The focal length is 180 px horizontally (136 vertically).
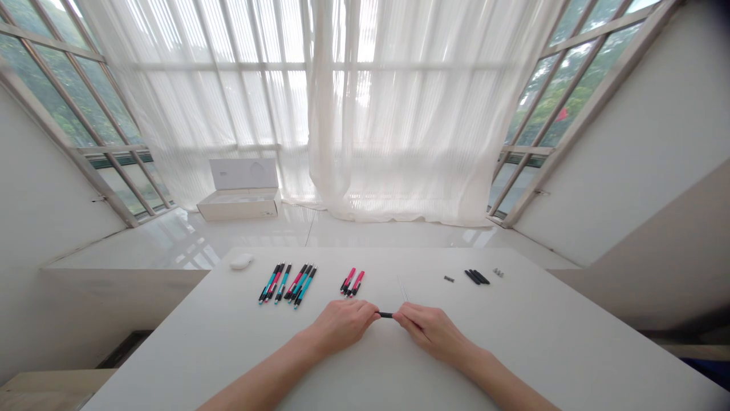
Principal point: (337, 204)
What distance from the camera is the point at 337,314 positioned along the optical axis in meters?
0.313

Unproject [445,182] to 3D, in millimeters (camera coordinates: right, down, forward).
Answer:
(566, -154, 933)

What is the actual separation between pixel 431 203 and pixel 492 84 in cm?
70.8

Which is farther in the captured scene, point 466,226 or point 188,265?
point 188,265

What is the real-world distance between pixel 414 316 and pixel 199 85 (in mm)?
1265

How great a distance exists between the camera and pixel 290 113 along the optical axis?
2.784 feet

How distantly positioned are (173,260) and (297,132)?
121.6 cm

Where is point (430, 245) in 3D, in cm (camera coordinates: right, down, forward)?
(65.4, 38.1, 124.9)

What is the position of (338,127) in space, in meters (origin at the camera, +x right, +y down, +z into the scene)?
(0.007, -0.480, 0.832)

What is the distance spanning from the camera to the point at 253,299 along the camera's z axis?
1.299 ft

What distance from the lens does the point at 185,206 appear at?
39.84 inches

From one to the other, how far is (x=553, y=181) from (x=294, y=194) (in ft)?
3.748

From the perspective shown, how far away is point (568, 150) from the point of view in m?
0.595

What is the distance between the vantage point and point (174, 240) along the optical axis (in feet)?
3.418

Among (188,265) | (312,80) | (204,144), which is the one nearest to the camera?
(312,80)

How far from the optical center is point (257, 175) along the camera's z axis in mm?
1026

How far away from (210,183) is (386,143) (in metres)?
0.998

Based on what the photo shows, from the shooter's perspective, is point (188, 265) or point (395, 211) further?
point (188, 265)

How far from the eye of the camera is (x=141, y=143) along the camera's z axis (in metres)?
0.836

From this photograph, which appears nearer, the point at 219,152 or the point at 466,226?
the point at 466,226

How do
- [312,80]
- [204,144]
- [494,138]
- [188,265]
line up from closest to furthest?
[312,80], [494,138], [204,144], [188,265]

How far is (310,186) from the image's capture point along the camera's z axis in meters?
1.056

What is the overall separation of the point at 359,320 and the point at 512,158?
1044 millimetres
